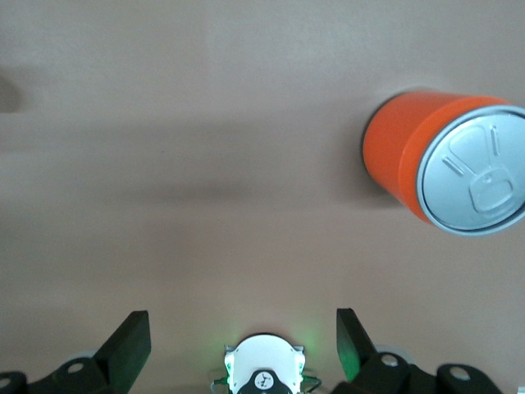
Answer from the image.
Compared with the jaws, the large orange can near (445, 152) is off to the right.
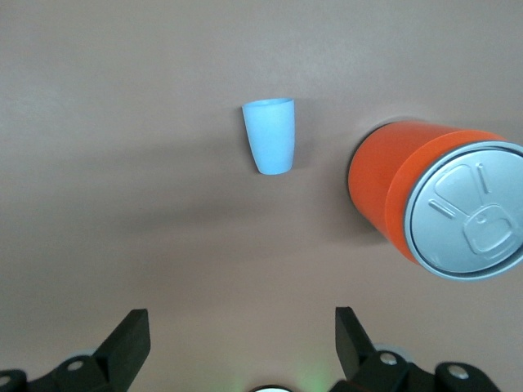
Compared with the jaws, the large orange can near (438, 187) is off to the right.
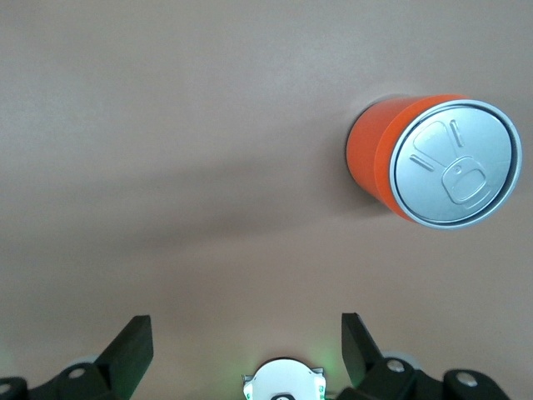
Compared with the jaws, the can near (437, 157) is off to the right.
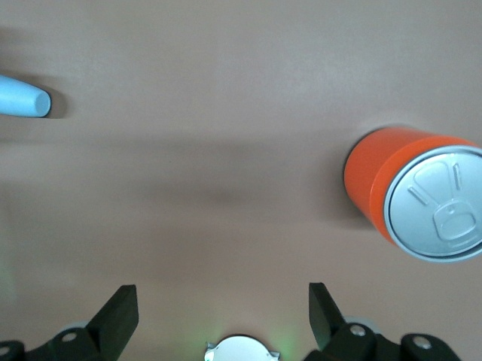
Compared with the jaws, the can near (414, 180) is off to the right.
